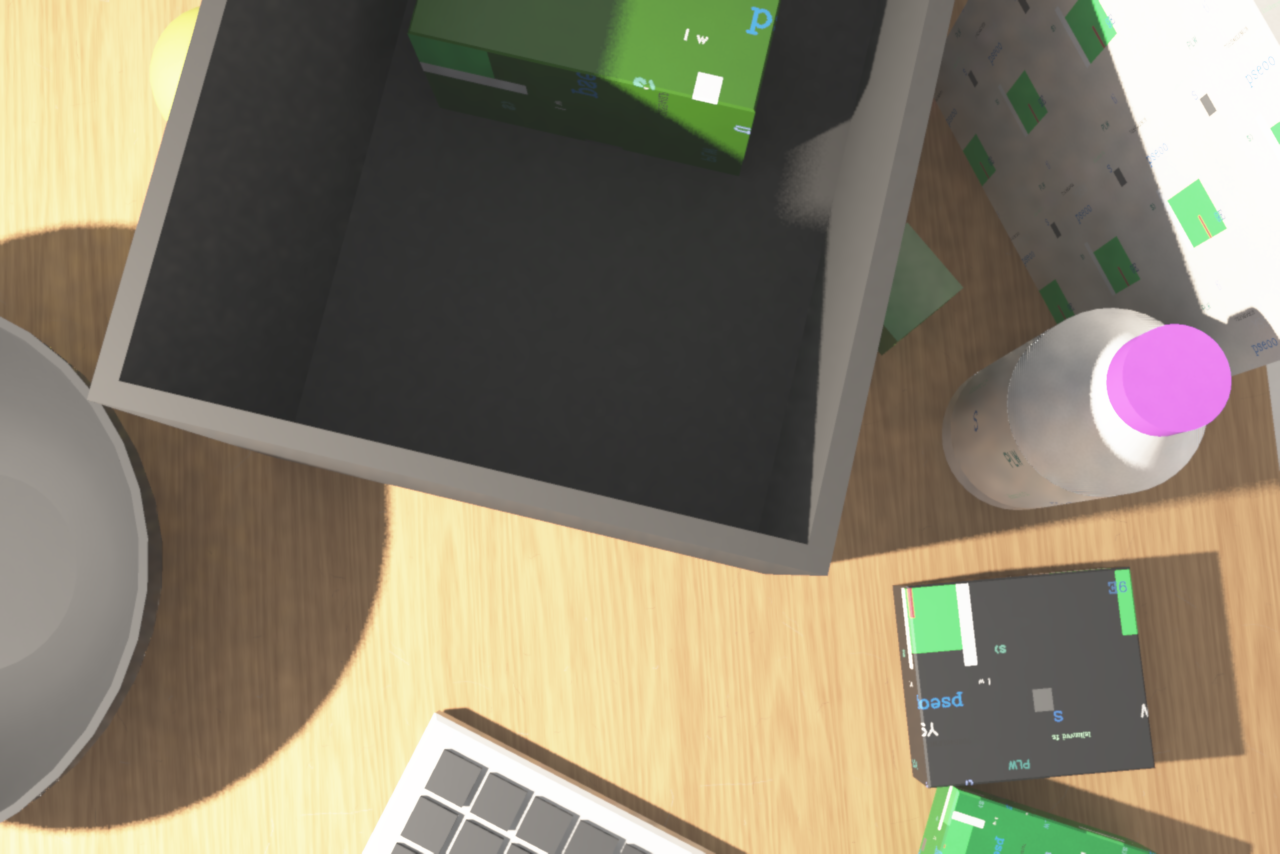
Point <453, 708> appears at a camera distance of 50.0cm.
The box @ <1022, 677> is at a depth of 47.3cm.
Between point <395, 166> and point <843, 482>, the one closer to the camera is point <843, 482>.
